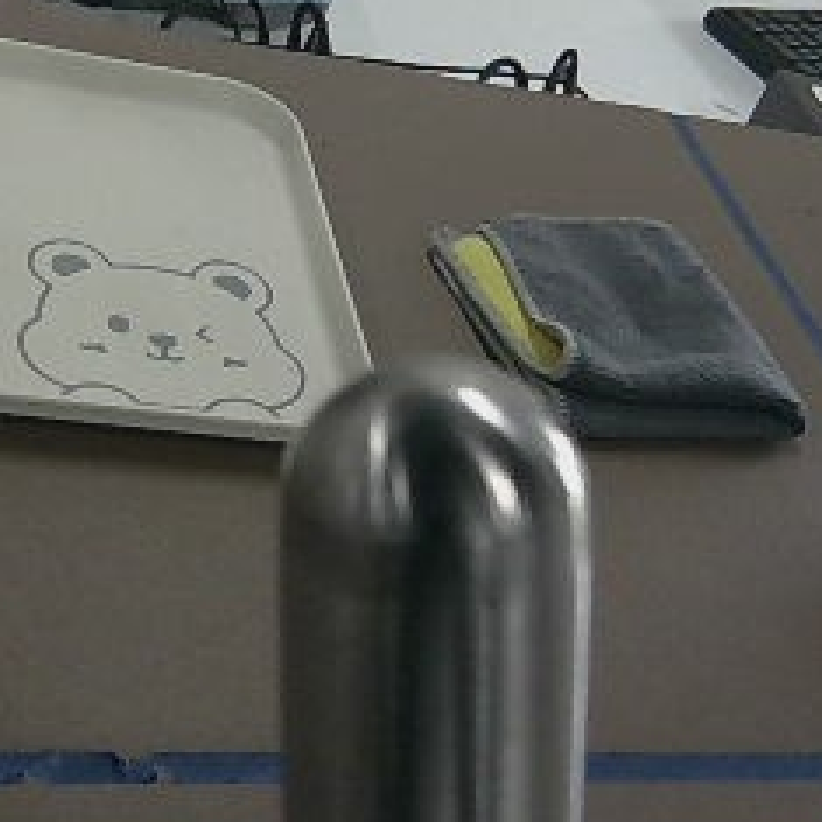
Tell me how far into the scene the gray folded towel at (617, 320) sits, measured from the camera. 64.9 centimeters
